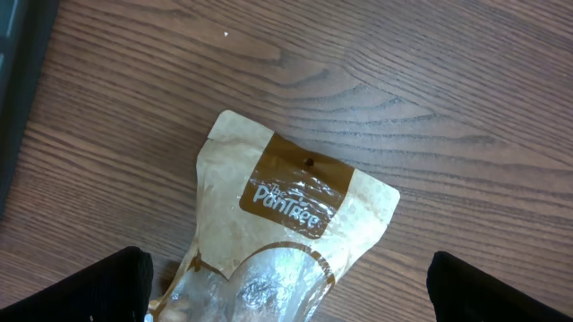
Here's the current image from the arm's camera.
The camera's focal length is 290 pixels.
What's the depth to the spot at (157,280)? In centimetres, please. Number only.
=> 24.7
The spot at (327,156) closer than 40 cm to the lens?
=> Yes.
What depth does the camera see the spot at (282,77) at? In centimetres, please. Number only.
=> 22.8
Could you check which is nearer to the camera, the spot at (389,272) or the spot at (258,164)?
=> spot at (258,164)
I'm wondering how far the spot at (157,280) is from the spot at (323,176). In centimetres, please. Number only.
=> 16.8
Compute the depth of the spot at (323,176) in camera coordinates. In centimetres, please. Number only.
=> 21.9
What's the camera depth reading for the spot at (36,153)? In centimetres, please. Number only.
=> 23.2
